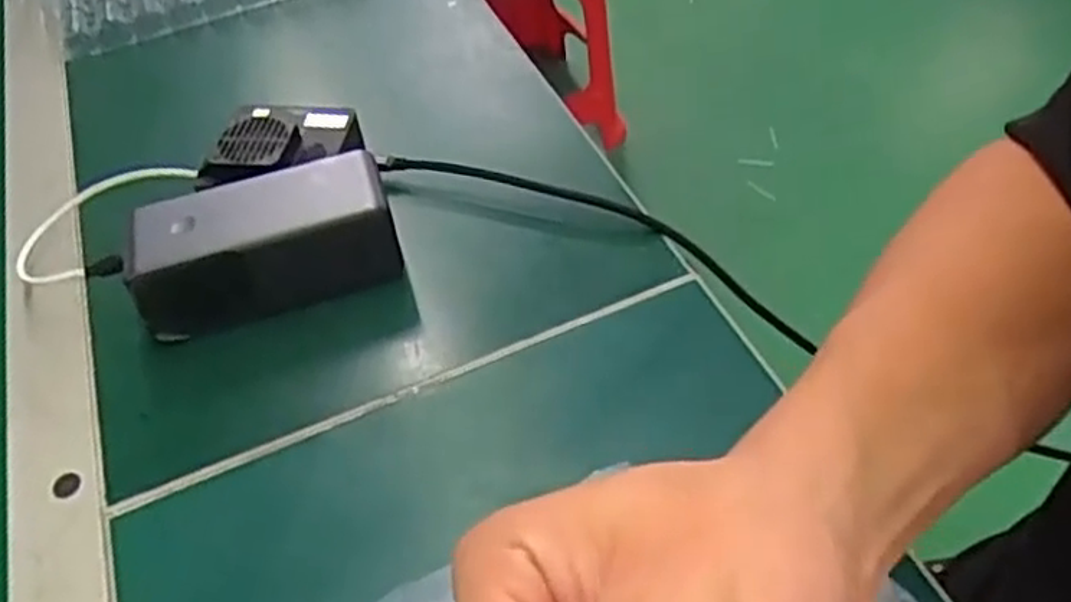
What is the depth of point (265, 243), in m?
0.447
